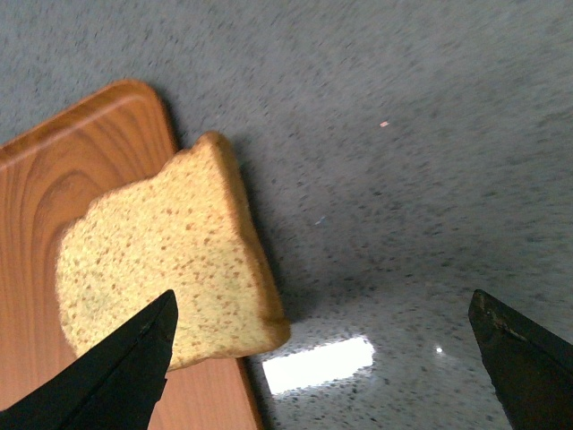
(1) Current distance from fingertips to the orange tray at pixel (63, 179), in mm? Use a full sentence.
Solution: Right now, the orange tray at pixel (63, 179) is 227 mm from the gripper tips.
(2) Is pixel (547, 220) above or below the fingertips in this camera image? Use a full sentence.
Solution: In the camera image, pixel (547, 220) is above the fingertips.
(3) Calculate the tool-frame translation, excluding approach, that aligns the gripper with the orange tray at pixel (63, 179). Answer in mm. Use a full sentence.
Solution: In gripper coordinates, pointing the fingers straight at the orange tray at pixel (63, 179) calls for a shift of 166 mm to the left and 30 mm down.
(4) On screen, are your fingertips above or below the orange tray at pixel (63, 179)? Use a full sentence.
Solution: The fingertips appear below the orange tray at pixel (63, 179) in the picture.
